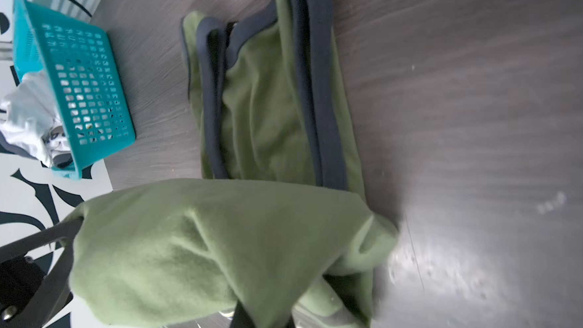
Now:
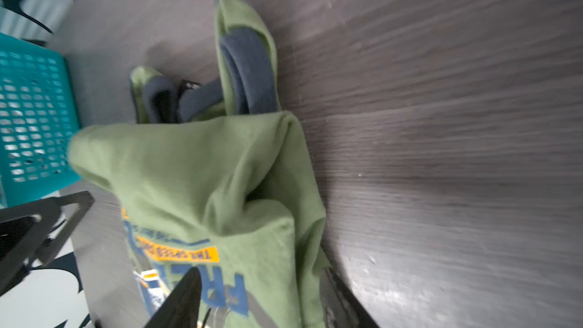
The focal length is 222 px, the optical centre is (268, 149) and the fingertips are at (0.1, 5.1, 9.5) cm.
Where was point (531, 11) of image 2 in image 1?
out of view
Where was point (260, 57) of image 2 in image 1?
out of view
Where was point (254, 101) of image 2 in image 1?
[315, 8]
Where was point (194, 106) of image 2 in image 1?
[249, 32]
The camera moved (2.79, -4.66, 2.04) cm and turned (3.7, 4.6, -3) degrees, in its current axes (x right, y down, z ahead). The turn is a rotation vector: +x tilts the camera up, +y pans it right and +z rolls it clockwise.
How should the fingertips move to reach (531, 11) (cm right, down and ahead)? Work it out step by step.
Match in image 1: out of view, so can't triangulate
Depth by eye ≈ 7.8 cm
Right of the camera ≈ 9.3 cm
Down from the camera ≈ -4.5 cm
Offset = (right, down, depth) - fingertips = (9.3, -4.5, 7.8) - (0.1, 5.1, 9.5) = (9.2, -9.6, -1.7) cm
Between the fingers? no
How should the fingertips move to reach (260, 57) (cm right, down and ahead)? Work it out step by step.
Match in image 1: out of view, so can't triangulate
Depth by eye ≈ 11.8 cm
Right of the camera ≈ -0.4 cm
Down from the camera ≈ -4.5 cm
Offset = (right, down, depth) - fingertips = (-0.4, -4.5, 11.8) - (0.1, 5.1, 9.5) = (-0.5, -9.6, 2.3) cm
Between the fingers? no
